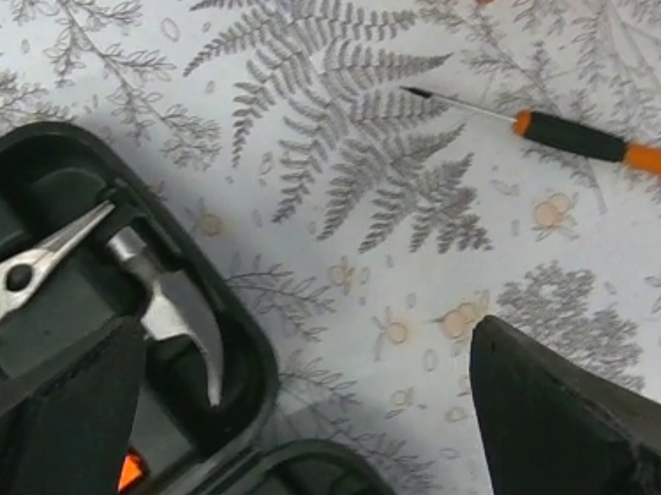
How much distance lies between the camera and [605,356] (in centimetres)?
29.1

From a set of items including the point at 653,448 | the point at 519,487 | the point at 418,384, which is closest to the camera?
the point at 653,448

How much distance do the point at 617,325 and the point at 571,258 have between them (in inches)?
1.34

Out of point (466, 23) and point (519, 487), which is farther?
point (466, 23)

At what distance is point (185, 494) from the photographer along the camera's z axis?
0.243 metres

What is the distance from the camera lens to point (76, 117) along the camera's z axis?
280 mm

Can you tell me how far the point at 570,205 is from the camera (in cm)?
29.3

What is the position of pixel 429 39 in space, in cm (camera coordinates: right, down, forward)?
(4.2, -8.8, 29.3)

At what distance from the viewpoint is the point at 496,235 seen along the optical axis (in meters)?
0.290

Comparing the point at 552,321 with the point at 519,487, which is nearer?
the point at 519,487

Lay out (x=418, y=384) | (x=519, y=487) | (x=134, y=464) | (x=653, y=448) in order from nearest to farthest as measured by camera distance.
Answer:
(x=653, y=448) → (x=519, y=487) → (x=134, y=464) → (x=418, y=384)

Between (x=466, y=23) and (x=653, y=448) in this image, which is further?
(x=466, y=23)

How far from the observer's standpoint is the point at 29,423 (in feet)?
0.292

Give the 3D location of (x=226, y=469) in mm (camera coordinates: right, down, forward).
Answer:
(-37, 80, 246)

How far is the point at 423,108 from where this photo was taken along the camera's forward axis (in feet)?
0.955

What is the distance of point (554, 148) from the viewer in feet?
0.944

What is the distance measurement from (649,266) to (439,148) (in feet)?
0.334

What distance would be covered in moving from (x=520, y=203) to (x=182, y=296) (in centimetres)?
14.4

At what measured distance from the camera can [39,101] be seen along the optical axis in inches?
11.01

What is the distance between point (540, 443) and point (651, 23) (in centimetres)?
25.7

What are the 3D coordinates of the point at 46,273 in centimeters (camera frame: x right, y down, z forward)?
(-10.7, 1.0, 25.5)

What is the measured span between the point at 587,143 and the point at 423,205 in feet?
0.233

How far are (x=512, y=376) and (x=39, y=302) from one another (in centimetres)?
19.0
